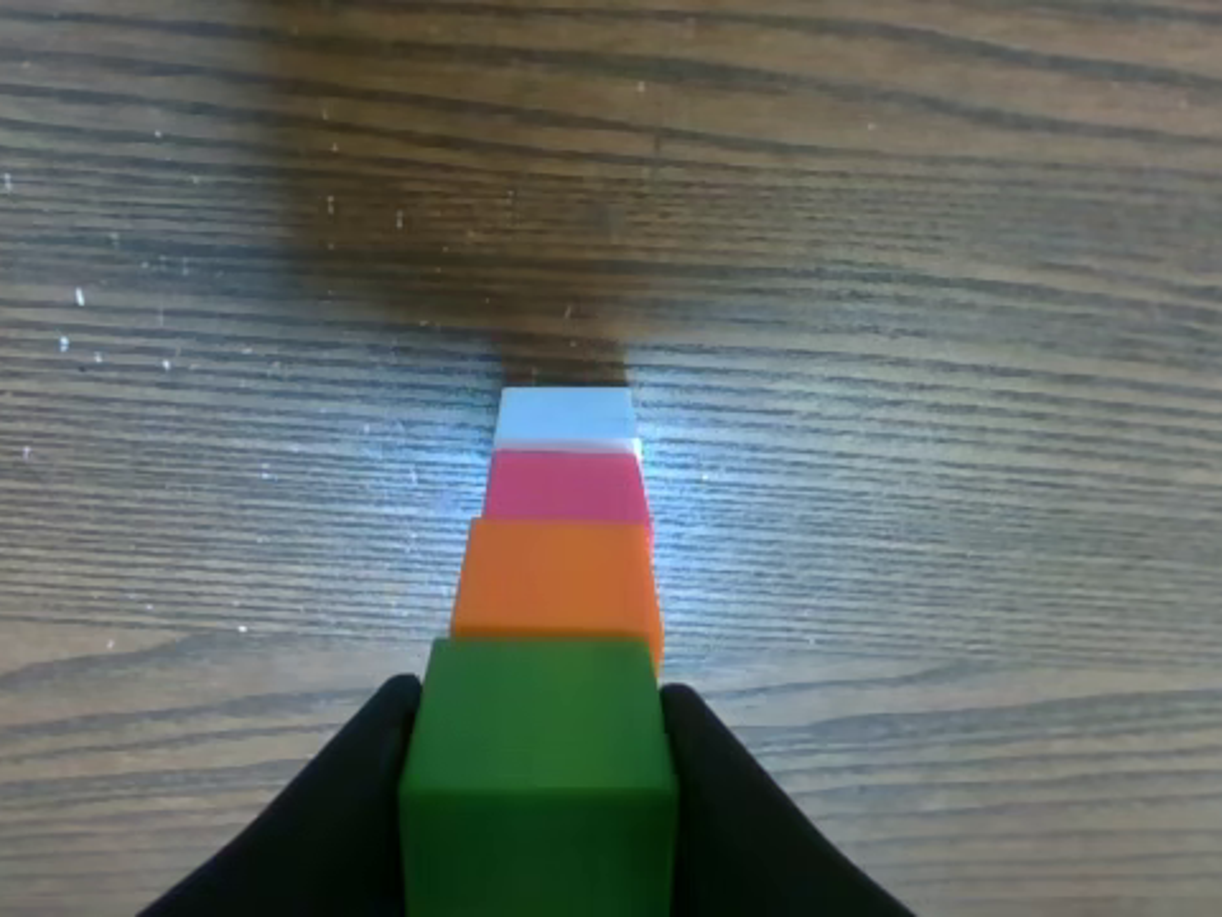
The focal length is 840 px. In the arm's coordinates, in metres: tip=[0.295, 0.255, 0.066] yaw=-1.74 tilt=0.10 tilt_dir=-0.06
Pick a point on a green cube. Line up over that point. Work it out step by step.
Green cube: pixel (538, 785)
Where the gripper would land: (540, 723)
Gap right in the image ≈ -0.001 m
Gap up in the image ≈ 0.009 m (measured parallel to the ground, though from here the point appears below the landing spot)
Image right, in the arm's axes = (cos(yaw), sin(yaw)) = (cos(-1.74), sin(-1.74)) = (-0.168, -0.986)
Image up, in the arm's axes = (-sin(yaw), cos(yaw)) = (0.986, -0.168)
Move = gap right × image right + gap up × image up = -0.001 × (-0.168, -0.986) + 0.009 × (0.986, -0.168) = (0.009, -0.001) m
Goal = tip + move = (0.295, 0.255) + (0.009, -0.001) = (0.304, 0.254) m
Length of the move = √(0.009² + (-0.001)²) = 0.009 m
Lined up already (within 0.02 m)? 0.009 < 0.02, so yes
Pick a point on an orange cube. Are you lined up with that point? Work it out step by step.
Orange cube: pixel (556, 574)
Where the gripper would land: (540, 723)
Gap right in the image ≈ 0.001 m
Gap up in the image ≈ 0.011 m
Image right, in the arm's axes = (cos(yaw), sin(yaw)) = (cos(-1.74), sin(-1.74)) = (-0.168, -0.986)
Image up, in the arm's axes = (-sin(yaw), cos(yaw)) = (0.986, -0.168)
Move = gap right × image right + gap up × image up = 0.001 × (-0.168, -0.986) + 0.011 × (0.986, -0.168) = (0.011, -0.003) m
Goal = tip + move = (0.295, 0.255) + (0.011, -0.003) = (0.306, 0.252) m
Length of the move = √(0.011² + (-0.003)²) = 0.011 m
Lined up (within 0.02 m)? 0.011 < 0.02, so yes
